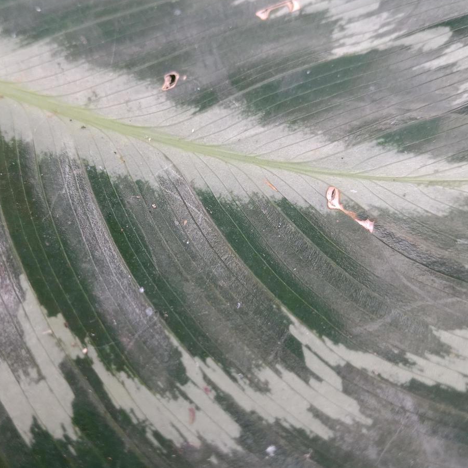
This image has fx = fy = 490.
How long is the brown blemish at (338, 207) in actual size?
Roughly 1.7 cm.
